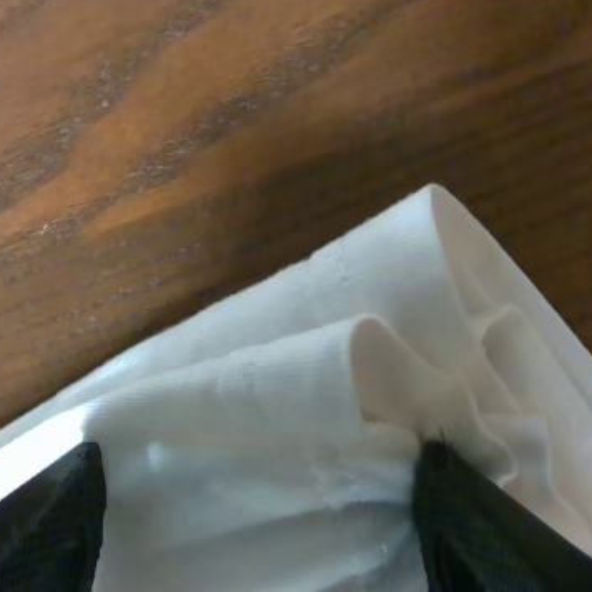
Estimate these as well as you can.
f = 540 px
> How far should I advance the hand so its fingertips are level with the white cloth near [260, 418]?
5 mm
